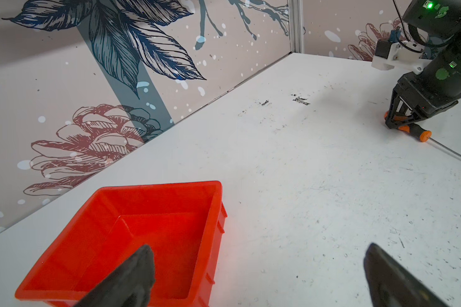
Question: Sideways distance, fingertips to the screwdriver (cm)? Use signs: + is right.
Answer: 28.4

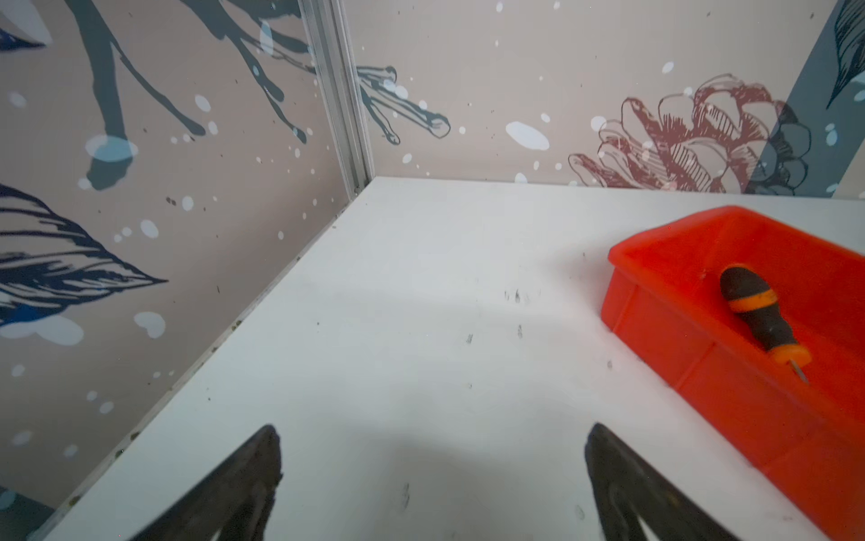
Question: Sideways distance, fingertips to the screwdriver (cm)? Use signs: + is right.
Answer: 22.9

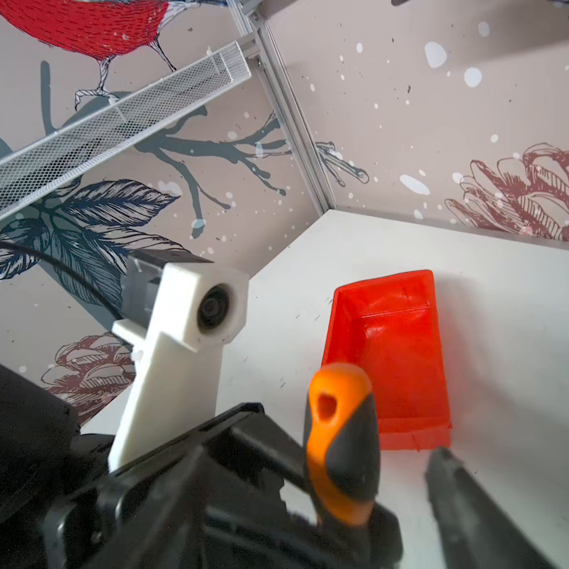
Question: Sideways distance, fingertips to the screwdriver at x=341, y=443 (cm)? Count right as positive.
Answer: 0.8

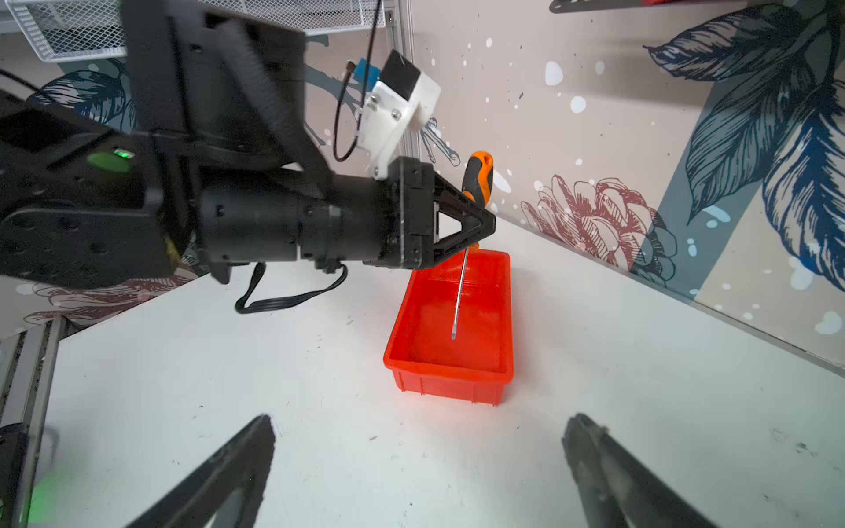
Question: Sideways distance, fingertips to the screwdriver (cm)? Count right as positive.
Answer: 4.9

